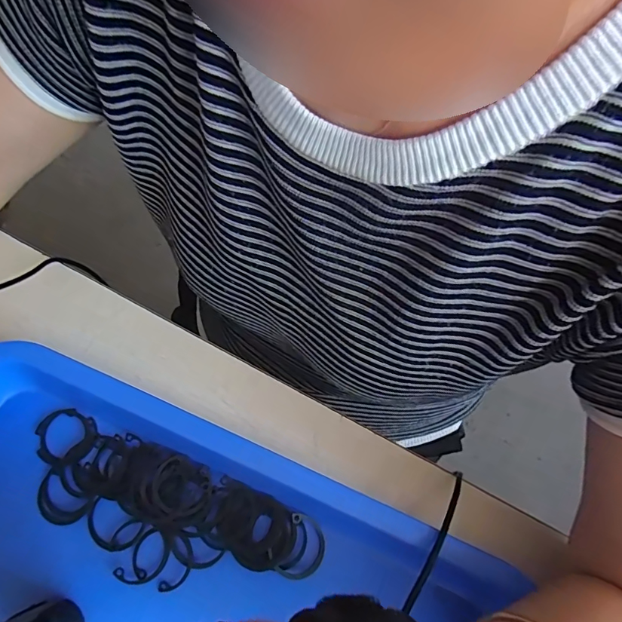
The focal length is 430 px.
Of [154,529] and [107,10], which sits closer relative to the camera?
[107,10]

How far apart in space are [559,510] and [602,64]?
1128 mm

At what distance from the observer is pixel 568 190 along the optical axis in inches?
6.41

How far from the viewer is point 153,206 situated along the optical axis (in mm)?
292

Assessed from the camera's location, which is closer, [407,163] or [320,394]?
[407,163]

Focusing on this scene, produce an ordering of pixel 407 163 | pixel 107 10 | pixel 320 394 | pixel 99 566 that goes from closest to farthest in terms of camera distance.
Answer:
pixel 407 163
pixel 107 10
pixel 99 566
pixel 320 394

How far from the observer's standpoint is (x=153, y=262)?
3.878 ft

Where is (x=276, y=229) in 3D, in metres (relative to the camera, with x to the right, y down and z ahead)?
(-0.020, -0.043, 0.235)

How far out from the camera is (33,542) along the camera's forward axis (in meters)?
0.24

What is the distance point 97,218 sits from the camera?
1.03 metres

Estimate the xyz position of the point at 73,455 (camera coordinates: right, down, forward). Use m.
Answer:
(-0.153, 0.093, 0.257)

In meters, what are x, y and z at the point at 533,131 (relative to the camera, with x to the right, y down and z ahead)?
(0.070, -0.057, 0.154)

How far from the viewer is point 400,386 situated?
0.26 m

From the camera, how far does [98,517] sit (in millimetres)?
245

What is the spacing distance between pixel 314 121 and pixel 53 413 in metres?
0.24

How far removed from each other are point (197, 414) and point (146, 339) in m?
0.07

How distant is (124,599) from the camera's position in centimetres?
23.0

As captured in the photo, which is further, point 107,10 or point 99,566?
point 99,566

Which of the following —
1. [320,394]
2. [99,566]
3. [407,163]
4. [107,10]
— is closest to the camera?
[407,163]

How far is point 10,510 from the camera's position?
0.807ft

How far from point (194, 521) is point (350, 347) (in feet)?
0.47

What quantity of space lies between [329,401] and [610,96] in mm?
295

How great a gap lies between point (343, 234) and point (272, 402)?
142 mm
